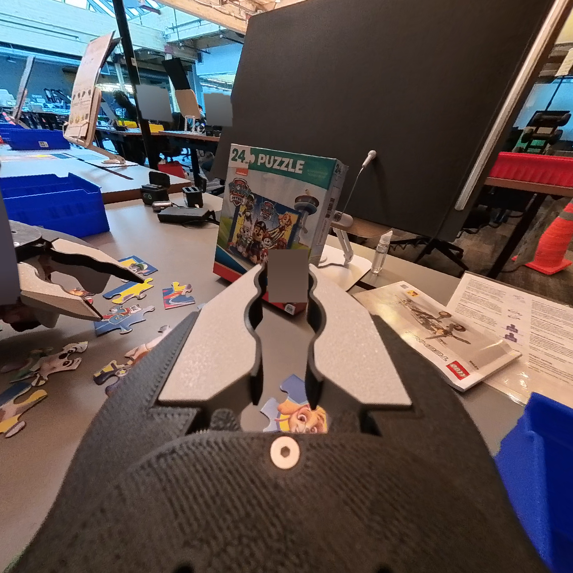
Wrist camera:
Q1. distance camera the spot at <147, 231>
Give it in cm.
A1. 60.0 cm

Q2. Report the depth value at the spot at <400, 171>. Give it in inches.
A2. 11.7 in

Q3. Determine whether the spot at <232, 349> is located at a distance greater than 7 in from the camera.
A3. no

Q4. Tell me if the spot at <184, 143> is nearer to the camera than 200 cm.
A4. no

